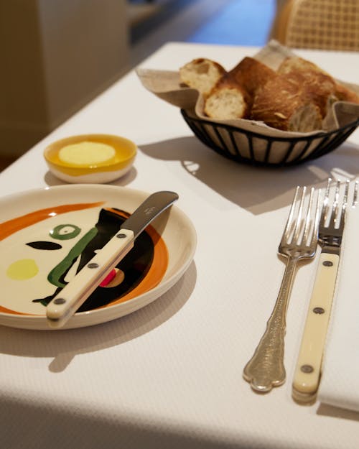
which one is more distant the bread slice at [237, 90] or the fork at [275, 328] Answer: bread slice
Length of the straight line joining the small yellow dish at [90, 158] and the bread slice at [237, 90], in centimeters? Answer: 16.7
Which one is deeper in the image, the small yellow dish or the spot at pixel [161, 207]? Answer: small yellow dish
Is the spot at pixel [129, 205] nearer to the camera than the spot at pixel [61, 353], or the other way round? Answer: spot at pixel [61, 353]
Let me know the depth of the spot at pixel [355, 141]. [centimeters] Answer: 101.1
